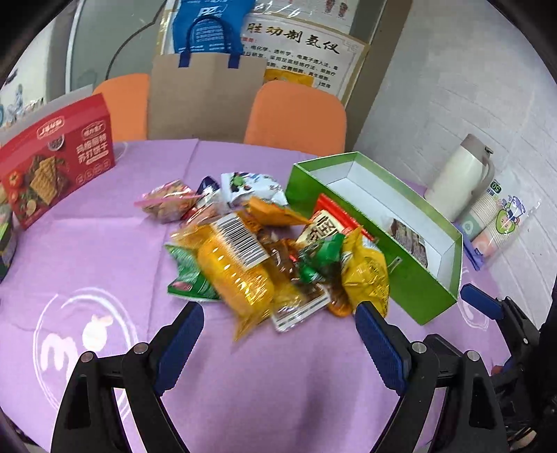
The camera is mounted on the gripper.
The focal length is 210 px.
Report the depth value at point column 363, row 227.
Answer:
24.4 centimetres
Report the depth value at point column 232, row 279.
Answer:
15.5 centimetres
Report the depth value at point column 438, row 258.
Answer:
34.2 centimetres
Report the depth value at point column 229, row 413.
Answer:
13.2 centimetres
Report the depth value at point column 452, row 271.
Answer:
25.0 centimetres
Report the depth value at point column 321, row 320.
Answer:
21.3 centimetres
